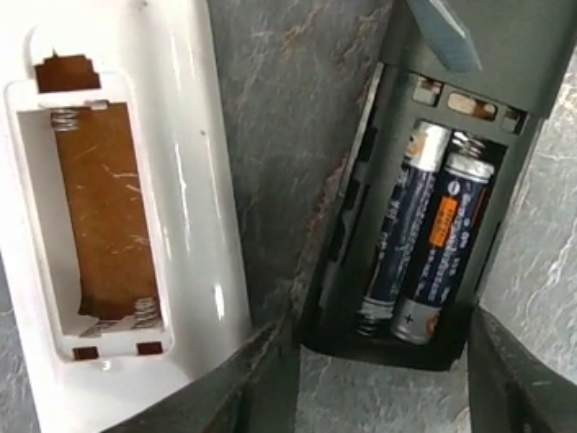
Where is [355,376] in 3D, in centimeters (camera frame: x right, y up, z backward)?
(1.6, -3.9, -15.2)

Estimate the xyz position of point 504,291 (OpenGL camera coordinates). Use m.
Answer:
(0.050, -0.018, -0.144)

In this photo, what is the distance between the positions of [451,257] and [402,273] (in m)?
0.01

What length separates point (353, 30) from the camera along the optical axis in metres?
0.14

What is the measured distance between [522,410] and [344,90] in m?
0.08

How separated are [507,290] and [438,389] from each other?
0.097ft

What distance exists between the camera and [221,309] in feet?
0.46

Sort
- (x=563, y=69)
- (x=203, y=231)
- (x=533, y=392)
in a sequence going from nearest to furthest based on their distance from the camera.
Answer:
(x=533, y=392), (x=563, y=69), (x=203, y=231)

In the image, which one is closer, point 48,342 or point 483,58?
point 483,58

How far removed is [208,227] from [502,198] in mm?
61

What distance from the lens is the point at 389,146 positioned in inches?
4.72

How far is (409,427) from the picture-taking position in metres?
0.15

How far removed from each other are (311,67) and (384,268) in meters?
0.05

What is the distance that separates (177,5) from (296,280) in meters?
0.06

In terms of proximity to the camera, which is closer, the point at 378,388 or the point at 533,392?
the point at 533,392

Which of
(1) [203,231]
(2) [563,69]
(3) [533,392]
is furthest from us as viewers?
(1) [203,231]

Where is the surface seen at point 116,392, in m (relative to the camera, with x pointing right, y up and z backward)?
(-0.035, -0.037, -0.138)

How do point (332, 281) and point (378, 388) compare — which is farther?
point (378, 388)

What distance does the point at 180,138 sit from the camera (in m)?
0.13

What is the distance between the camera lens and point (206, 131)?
0.13 meters

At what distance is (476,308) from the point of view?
0.463 ft

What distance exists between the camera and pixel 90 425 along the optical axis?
0.464 feet

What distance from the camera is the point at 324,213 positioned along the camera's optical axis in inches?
5.80
